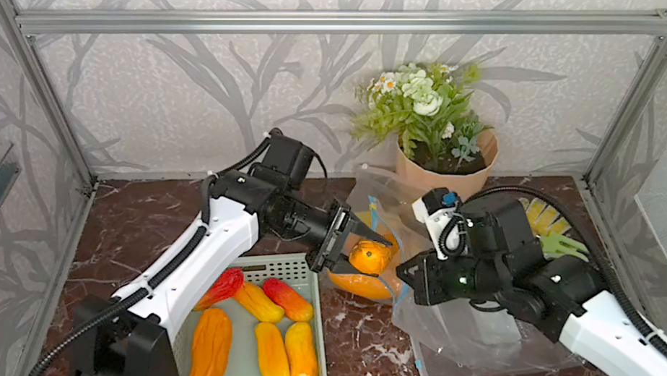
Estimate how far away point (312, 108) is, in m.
1.137
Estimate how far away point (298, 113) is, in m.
1.146
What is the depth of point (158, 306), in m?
0.511
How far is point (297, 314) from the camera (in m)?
0.958
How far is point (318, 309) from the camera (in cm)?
91.8
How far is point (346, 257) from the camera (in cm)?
74.1
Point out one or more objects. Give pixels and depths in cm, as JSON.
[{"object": "orange mango right side", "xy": [299, 342], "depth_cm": 91.4}, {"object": "large orange mango", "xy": [211, 338], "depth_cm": 90.5}, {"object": "potted artificial plant", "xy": [424, 108], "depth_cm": 92.3}]
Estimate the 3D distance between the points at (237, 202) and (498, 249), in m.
0.301
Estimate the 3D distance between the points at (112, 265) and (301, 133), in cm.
48.6
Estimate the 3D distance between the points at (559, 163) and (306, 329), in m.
0.751
